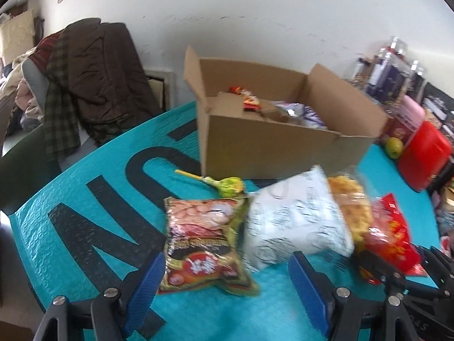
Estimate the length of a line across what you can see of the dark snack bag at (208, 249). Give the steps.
Physical size ≈ 7.1 cm
Edges: (208, 285), (210, 199)
Size in pixels = √((210 − 208)² + (285 − 199)²) = 86 px
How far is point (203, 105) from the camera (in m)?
0.155
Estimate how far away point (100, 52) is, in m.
0.437
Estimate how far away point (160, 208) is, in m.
0.198
